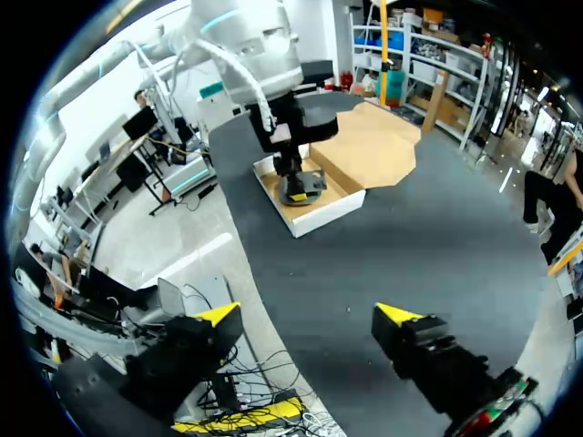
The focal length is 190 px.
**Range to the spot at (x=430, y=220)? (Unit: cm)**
31.8cm

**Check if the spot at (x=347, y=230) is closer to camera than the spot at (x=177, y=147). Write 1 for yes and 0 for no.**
1

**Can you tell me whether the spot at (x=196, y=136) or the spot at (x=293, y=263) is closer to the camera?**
the spot at (x=293, y=263)

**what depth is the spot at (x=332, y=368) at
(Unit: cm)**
21.0cm

